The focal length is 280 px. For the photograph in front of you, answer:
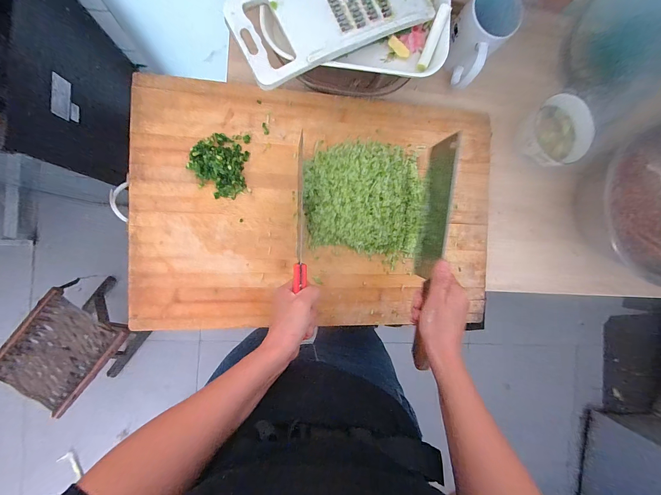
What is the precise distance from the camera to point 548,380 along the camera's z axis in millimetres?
1473

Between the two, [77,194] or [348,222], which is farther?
[77,194]

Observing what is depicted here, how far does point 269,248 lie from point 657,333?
1921 mm

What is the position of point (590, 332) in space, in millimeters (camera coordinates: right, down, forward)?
(1326, 432, 1450)

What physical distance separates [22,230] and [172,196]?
1119 millimetres

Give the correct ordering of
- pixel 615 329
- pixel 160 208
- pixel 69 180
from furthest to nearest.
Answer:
pixel 615 329 → pixel 69 180 → pixel 160 208

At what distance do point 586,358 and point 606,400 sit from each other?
9.28 inches

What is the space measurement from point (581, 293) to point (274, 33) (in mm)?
693

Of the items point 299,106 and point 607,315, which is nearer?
point 299,106

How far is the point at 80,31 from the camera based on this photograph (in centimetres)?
55.6

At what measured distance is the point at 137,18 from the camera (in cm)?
57.2

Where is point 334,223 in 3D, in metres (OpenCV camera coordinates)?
(0.006, -0.037, 0.436)

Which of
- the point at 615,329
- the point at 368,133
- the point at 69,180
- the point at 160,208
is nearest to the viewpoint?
the point at 160,208

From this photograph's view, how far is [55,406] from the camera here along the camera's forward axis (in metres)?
0.813

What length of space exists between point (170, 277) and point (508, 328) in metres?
1.664

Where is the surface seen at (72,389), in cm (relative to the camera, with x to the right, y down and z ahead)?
(-75.0, 41.3, 82.6)

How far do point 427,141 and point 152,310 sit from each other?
49.9 cm

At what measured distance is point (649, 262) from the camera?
52.3cm

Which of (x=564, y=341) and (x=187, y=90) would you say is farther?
(x=564, y=341)

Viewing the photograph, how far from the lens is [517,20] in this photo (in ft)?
1.365

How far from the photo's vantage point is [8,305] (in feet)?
3.978

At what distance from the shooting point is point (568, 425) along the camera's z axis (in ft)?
4.744

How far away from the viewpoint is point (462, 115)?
1.612 feet
